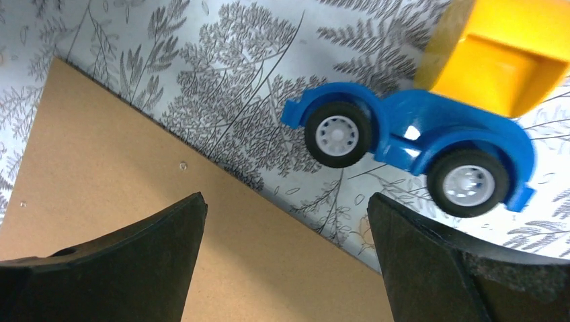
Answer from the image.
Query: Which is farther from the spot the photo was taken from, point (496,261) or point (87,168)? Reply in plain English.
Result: Point (87,168) is the farther one.
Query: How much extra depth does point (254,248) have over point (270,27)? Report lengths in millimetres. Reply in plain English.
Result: Around 28 mm deeper.
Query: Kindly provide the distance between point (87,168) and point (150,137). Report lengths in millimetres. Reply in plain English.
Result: The distance is about 59 mm.
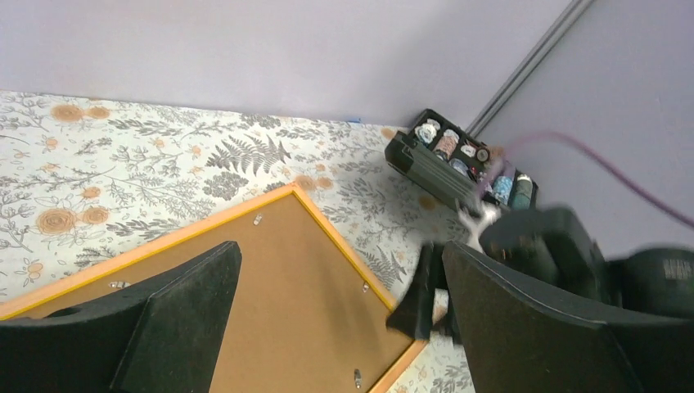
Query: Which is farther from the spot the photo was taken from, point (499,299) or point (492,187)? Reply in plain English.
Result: Point (492,187) is the farther one.
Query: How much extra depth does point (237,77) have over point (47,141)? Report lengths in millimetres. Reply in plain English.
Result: Around 131 mm deeper.
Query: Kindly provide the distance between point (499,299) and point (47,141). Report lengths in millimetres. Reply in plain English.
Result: The distance is about 635 mm.
